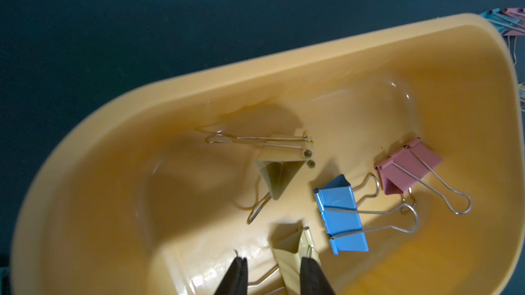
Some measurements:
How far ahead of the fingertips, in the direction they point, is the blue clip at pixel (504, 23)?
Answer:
18.9 centimeters.
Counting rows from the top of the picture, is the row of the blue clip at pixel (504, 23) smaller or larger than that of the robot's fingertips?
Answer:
Smaller.
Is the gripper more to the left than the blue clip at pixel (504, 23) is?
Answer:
Yes.
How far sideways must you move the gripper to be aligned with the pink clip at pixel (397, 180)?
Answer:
9.7 centimeters to the right.
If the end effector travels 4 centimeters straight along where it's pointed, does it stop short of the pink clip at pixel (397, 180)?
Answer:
Yes.
